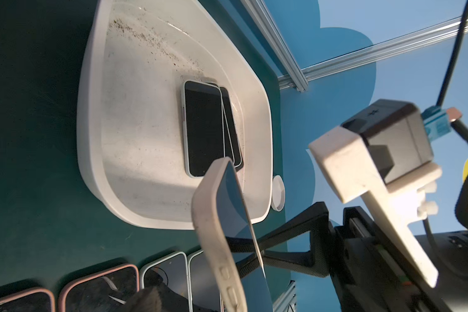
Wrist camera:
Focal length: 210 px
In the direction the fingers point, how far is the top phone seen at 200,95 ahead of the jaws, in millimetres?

Roughly 313 millimetres.

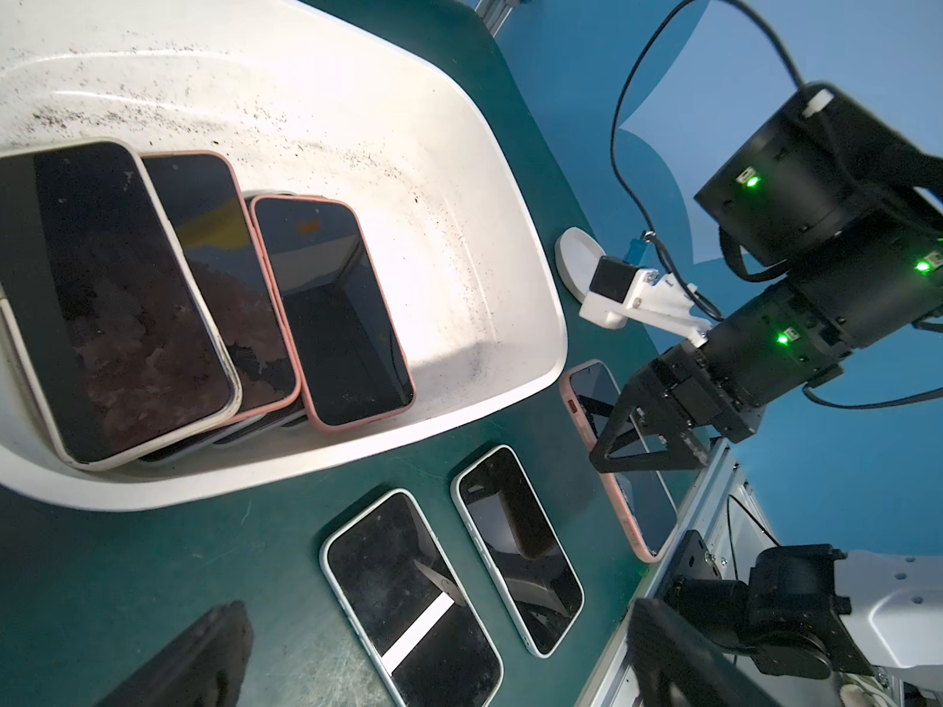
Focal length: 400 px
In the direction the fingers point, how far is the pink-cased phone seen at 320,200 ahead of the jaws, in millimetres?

Roughly 233 millimetres.

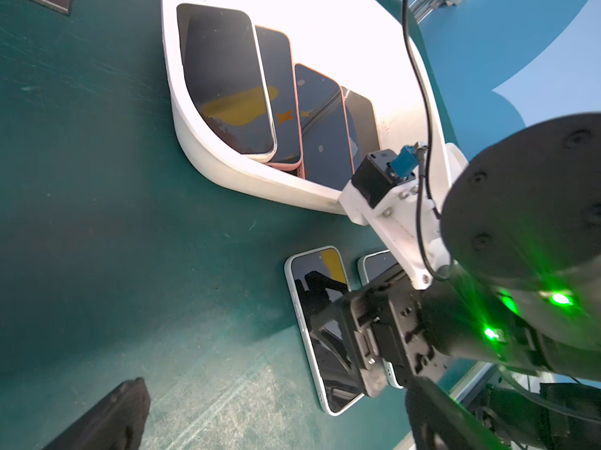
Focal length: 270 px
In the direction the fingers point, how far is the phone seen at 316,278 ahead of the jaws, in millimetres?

Roughly 165 millimetres.

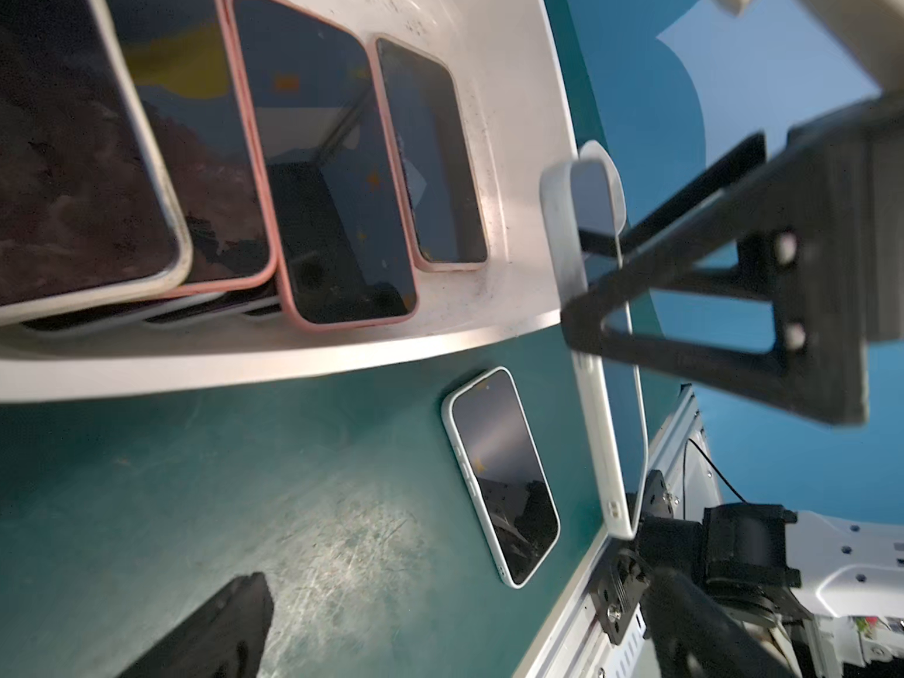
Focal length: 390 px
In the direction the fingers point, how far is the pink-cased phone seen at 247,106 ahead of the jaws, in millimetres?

Roughly 129 millimetres.

